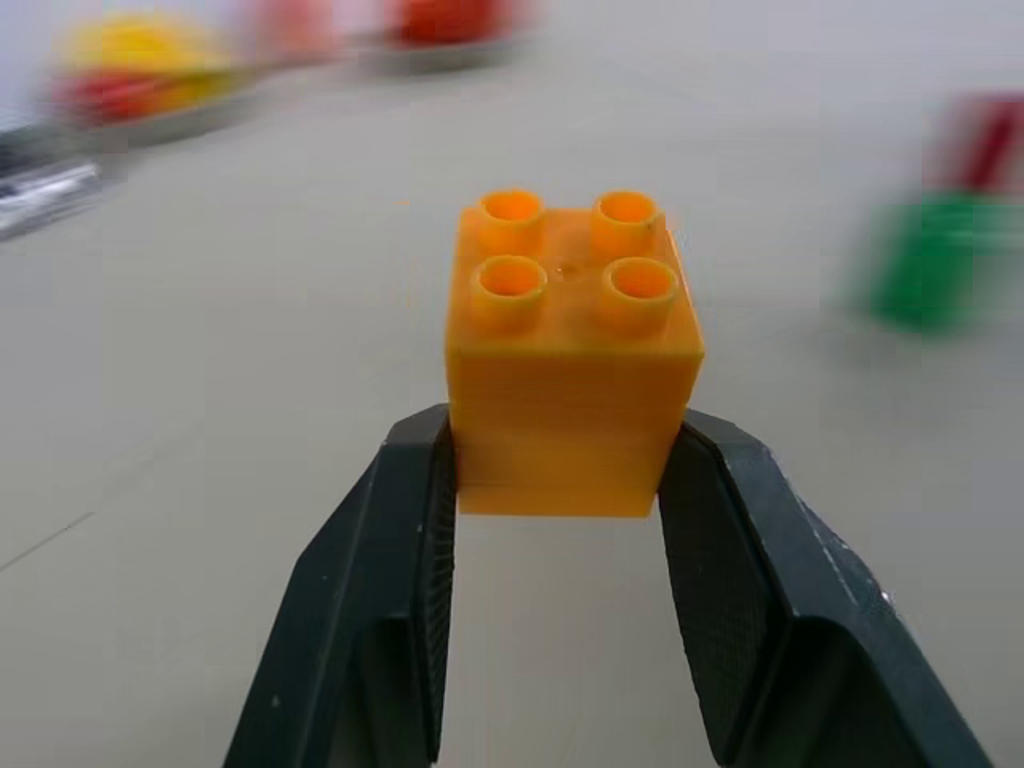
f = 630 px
Query: Can the hand, opened 0.06 m, get around the orange-yellow cube seen at (x=573, y=348)?
Result: Yes
Query: Give an estimate of the overall length of the orange-yellow cube seen at (x=573, y=348).
Result: Around 0.047 m, longest side.
